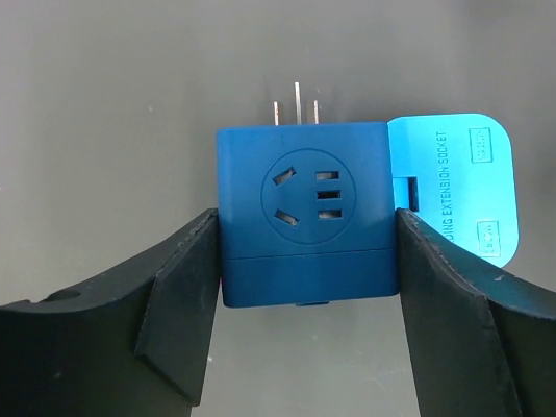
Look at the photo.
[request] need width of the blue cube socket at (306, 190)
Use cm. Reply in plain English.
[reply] Edge to edge, the blue cube socket at (306, 190) spans 5.5 cm.
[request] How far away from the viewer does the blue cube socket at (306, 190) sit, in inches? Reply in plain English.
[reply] Looking through the camera, the blue cube socket at (306, 190) is about 5.1 in away.
